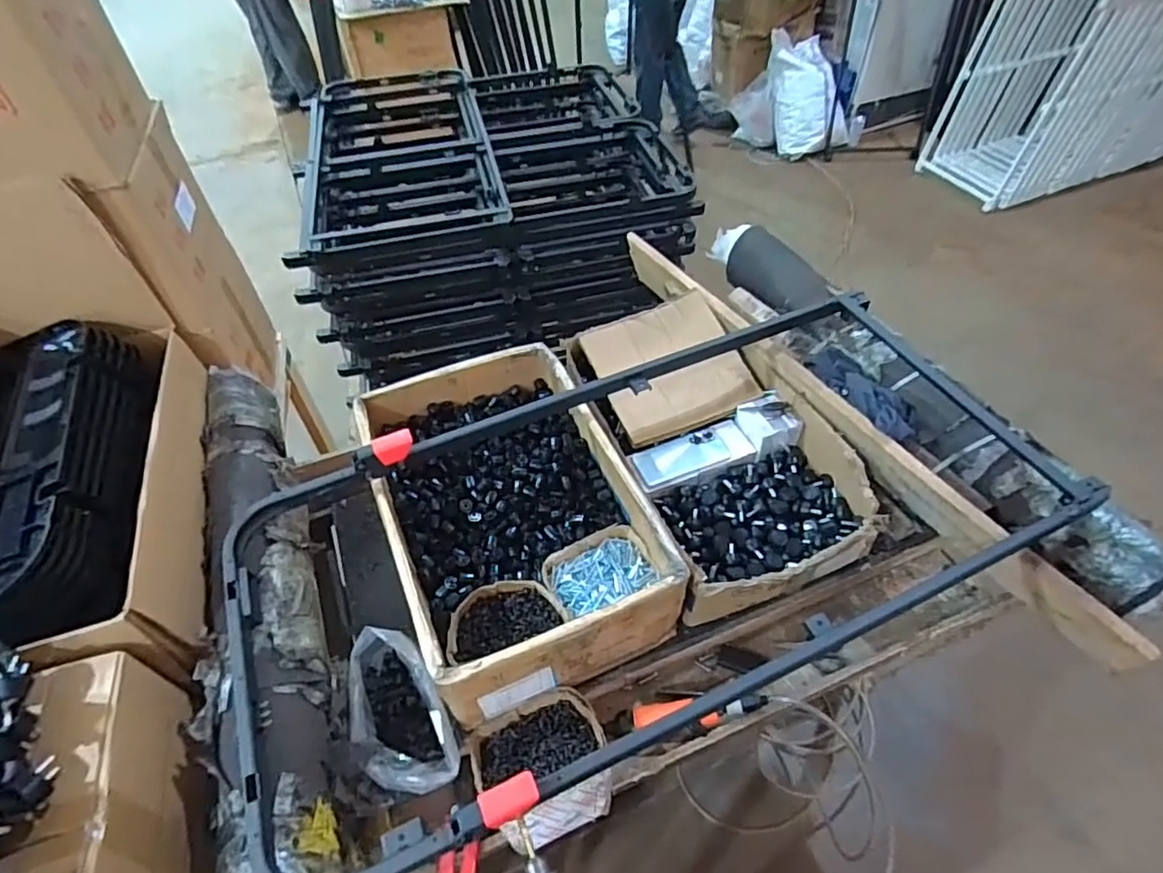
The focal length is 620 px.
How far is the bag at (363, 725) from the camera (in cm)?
81.6
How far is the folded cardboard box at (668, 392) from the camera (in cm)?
113.3
